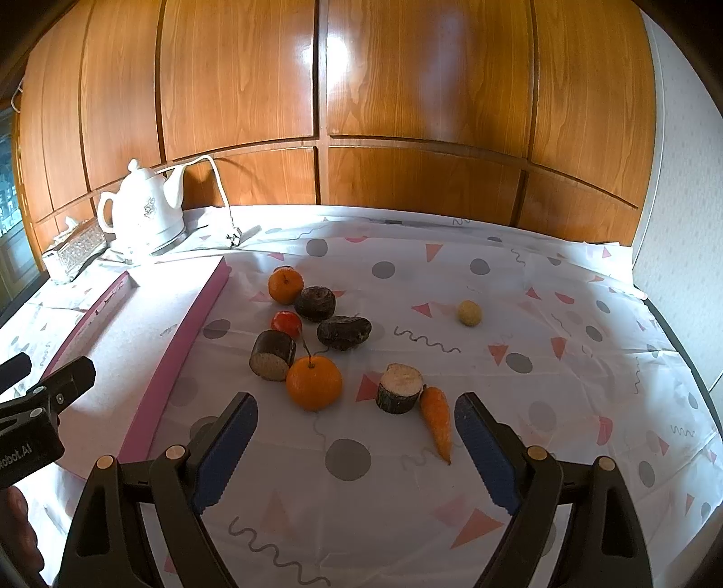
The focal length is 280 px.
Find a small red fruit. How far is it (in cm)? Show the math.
Location: (286, 322)
Endpoints: (274, 315), (302, 330)
Size in the image = sqrt((302 - 274)^2 + (330 - 315)^2) = 32 px
Actual size ≈ 3.0 cm
Distance from the camera = focal length * actual size / size in the image = 280 * 3.0 / 32 = 26.2 cm
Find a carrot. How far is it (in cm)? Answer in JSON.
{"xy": [437, 421], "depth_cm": 18.5}
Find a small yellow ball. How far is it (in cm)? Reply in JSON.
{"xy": [469, 312], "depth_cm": 28.2}
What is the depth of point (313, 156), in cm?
45.5
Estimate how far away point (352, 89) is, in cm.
36.5
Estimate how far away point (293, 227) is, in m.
0.47
